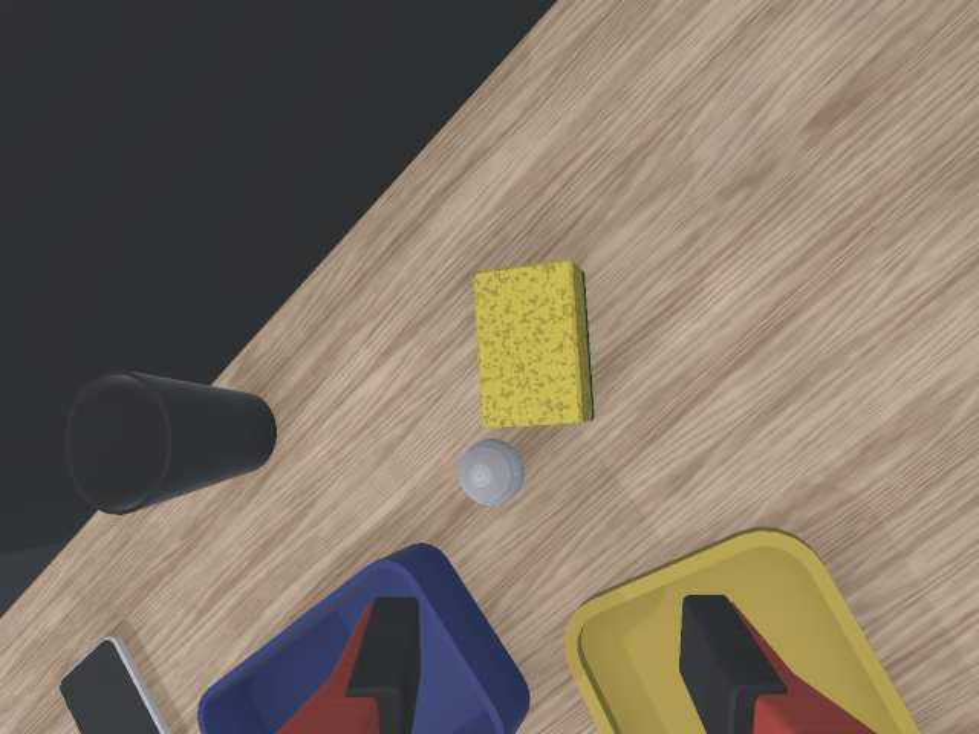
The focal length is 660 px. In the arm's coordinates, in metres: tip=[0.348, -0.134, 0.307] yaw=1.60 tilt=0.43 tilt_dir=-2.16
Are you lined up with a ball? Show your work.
Ball: at (491, 471)
Going straight down, the gripper lands at: (681, 465)
Gap right in the image ≈ -0.102 m
Gap up in the image ≈ -0.003 m
Image right, in the arm's axes = (cos(yaw), sin(yaw)) = (cos(1.60), sin(1.60)) = (-0.029, 1.000)
Image up, in the arm's axes = (-sin(yaw), cos(yaw)) = (-1.000, -0.029)
Move = gap right × image right + gap up × image up = -0.102 × (-0.029, 1.000) + (-0.003) × (-1.000, -0.029) = (0.006, -0.102) m
New position = tip + move = (0.348, -0.134) + (0.006, -0.102) = (0.354, -0.236) m
Length of the move = √(0.006² + (-0.102)²) = 0.102 m
Lined up (within 0.02 m)? 0.102 ≥ 0.02, so no
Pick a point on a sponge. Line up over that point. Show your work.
Sponge: at (533, 344)
Going straight down, the gripper lands at: (681, 465)
Gap right in the image ≈ -0.077 m
Gap up in the image ≈ 0.069 m
Image right, in the arm's axes = (cos(yaw), sin(yaw)) = (cos(1.60), sin(1.60)) = (-0.029, 1.000)
Image up, in the arm's axes = (-sin(yaw), cos(yaw)) = (-1.000, -0.029)
Move = gap right × image right + gap up × image up = -0.077 × (-0.029, 1.000) + 0.069 × (-1.000, -0.029) = (-0.067, -0.079) m
New position = tip + move = (0.348, -0.134) + (-0.067, -0.079) = (0.281, -0.213) m
Length of the move = √((-0.067)² + (-0.079)²) = 0.104 m
Lined up already (within 0.02 m)? 0.104 ≥ 0.02, so no
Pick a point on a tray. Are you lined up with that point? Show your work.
Tray: at (771, 592)
Going straight down, the gripper lands at: (681, 465)
Gap right in the image ≈ 0.046 m
Gap up in the image ≈ -0.067 m
Image right, in the arm's axes = (cos(yaw), sin(yaw)) = (cos(1.60), sin(1.60)) = (-0.029, 1.000)
Image up, in the arm's axes = (-sin(yaw), cos(yaw)) = (-1.000, -0.029)
Move = gap right × image right + gap up × image up = 0.046 × (-0.029, 1.000) + (-0.067) × (-1.000, -0.029) = (0.066, 0.048) m
New position = tip + move = (0.348, -0.134) + (0.066, 0.048) = (0.414, -0.086) m
Length of the move = √(0.066² + 0.048²) = 0.082 m
Lined up (within 0.02 m)? 0.082 ≥ 0.02, so no
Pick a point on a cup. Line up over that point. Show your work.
Cup: at (136, 439)
Going straight down, the gripper lands at: (681, 465)
Gap right in the image ≈ -0.346 m
Gap up in the image ≈ 0.013 m
Image right, in the arm's axes = (cos(yaw), sin(yaw)) = (cos(1.60), sin(1.60)) = (-0.029, 1.000)
Image up, in the arm's axes = (-sin(yaw), cos(yaw)) = (-1.000, -0.029)
Move = gap right × image right + gap up × image up = -0.346 × (-0.029, 1.000) + 0.013 × (-1.000, -0.029) = (-0.003, -0.346) m
New position = tip + move = (0.348, -0.134) + (-0.003, -0.346) = (0.345, -0.480) m
Length of the move = √((-0.003)² + (-0.346)²) = 0.346 m
Lined up already (within 0.02 m)? 0.346 ≥ 0.02, so no
